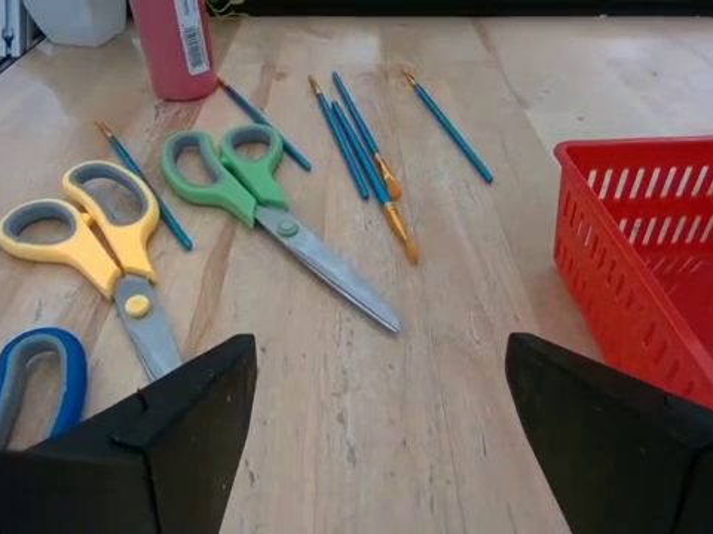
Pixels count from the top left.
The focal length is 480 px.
* **the scissors located at 257,200 distance from lens (m):** 0.258
* **dist point 244,97 to the scissors located at 257,200 (m):** 0.142
* **point 673,371 to point 12,399 straight line (m):** 0.220
* **point 244,97 vs point 280,503 farther:** point 244,97
* **farthest of point 669,43 and point 673,371:** point 669,43
